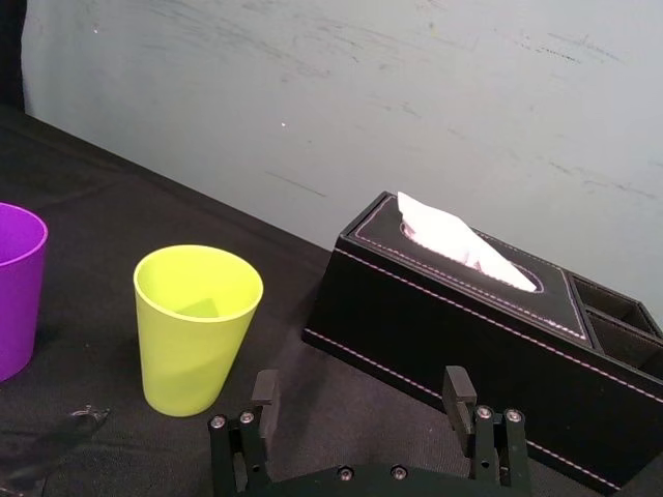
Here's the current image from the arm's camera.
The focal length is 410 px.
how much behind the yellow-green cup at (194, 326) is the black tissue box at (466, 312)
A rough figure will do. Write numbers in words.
seven centimetres
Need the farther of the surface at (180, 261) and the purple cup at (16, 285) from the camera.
the surface at (180, 261)
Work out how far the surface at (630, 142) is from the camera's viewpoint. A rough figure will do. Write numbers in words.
fifty-three centimetres
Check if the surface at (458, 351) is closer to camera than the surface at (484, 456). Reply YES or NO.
NO
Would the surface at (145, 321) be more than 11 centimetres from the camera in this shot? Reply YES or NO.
YES
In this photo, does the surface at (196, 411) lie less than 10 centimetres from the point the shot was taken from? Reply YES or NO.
NO
